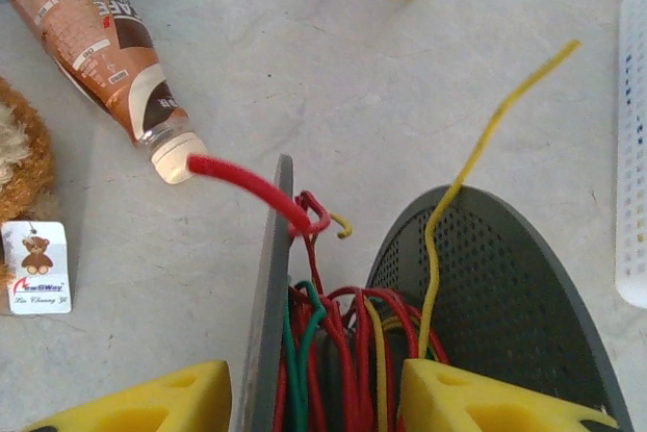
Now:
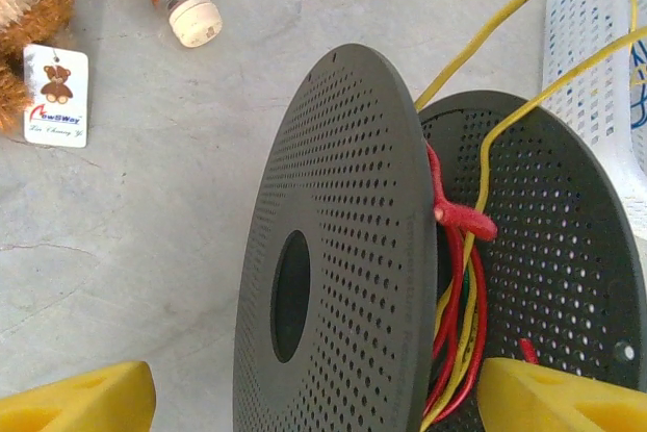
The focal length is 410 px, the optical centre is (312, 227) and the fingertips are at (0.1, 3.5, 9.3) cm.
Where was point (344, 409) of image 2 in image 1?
out of view
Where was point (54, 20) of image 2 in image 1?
[27, 195]
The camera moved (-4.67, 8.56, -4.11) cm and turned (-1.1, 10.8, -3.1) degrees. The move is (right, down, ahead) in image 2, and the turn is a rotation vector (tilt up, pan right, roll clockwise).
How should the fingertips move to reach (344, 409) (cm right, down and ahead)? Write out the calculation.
In image 1: out of view, so can't triangulate
Depth by eye ≈ 10.6 cm
Right of the camera = (x - centre x) × depth / focal length = (344 - 312) × 10.6 / 410 = 0.8 cm
Down from the camera = (y - centre y) × depth / focal length = (409 - 227) × 10.6 / 410 = 4.7 cm
Offset = (right, down, depth) - fingertips = (0.8, 4.7, 10.6) - (0.1, 3.5, 9.3) = (0.7, 1.2, 1.3) cm
Is that point where the fingertips would close? maybe
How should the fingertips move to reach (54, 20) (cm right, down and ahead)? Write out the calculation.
In image 1: (27, 195)
Lens distortion: small
Corrected for the turn = (27, 195) rotated by (1.1, -10.8, 3.1) degrees = (-105, 160)
Shift in x = -105 - 54 = -159 px
Pixels from centre = -105 - 312 = -417 px
Depth = (focal length × move right - pixels from centre × move ahead) / shift = (410 × (-4.67) - (-417) × (-4.11)) / (-159) = (-1914.7 - 1713.87) / (-159) = -3628.57 / (-159) = 22.8 cm
Right of the camera ≈ -14.5 cm
Down from the camera ≈ -11.7 cm
Offset = (right, down, depth) - fingertips = (-14.5, -11.7, 22.8) - (0.1, 3.5, 9.3) = (-14.6, -15.2, 13.5) cm
Is that point where the fingertips would close? no
